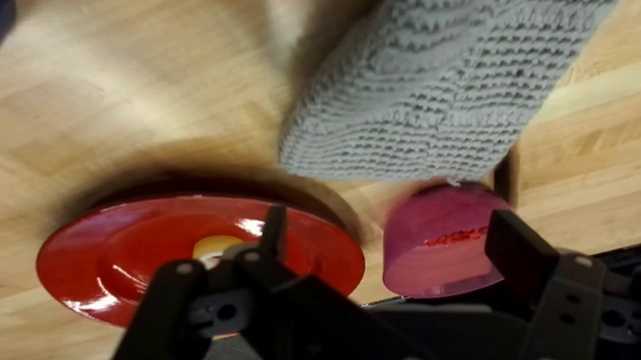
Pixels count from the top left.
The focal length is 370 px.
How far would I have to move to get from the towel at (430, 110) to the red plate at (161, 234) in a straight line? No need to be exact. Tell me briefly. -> roughly 22 cm
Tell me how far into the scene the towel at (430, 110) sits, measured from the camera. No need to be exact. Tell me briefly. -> About 20 cm.
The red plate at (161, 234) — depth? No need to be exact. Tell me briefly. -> The depth is 28 cm.
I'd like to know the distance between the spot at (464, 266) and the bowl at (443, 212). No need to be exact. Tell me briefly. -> ~10 cm
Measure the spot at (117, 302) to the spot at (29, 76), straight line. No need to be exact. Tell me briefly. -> Around 23 cm.
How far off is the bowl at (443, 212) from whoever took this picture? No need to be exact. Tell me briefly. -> Its depth is about 26 cm.
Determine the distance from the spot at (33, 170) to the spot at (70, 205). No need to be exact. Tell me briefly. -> 4 cm or so.
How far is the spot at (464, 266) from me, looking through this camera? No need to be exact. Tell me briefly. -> Its depth is about 34 cm.
